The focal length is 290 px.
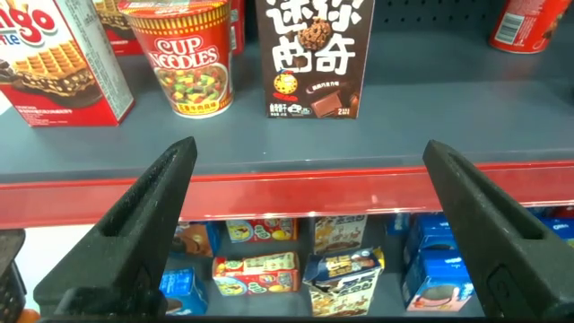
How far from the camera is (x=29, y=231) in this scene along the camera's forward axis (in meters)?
0.263

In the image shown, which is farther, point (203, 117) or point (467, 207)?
point (203, 117)

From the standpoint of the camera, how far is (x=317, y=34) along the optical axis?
22.7 centimetres

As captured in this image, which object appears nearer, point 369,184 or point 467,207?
point 467,207

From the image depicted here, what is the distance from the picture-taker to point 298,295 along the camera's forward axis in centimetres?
55.4

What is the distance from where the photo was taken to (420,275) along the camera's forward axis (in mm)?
481

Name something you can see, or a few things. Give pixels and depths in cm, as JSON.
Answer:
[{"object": "red shelf lip", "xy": [287, 194], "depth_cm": 23.7}, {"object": "brown box", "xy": [313, 54], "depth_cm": 23.7}]

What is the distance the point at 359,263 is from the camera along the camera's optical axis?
44.0cm

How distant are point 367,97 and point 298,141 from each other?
0.342 ft

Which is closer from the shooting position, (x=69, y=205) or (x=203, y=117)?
(x=69, y=205)

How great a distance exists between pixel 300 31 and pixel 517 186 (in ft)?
0.710

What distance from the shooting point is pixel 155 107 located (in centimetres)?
30.3

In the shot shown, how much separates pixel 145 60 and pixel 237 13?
13.6 centimetres

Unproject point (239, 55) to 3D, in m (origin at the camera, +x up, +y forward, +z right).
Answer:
(0.147, 0.393, -0.063)

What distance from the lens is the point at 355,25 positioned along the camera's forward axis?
22.1cm

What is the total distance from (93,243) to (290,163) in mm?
174

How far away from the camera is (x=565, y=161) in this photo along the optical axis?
23.6cm

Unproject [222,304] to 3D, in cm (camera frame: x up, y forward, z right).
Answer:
(-26.5, 54.6, -11.9)
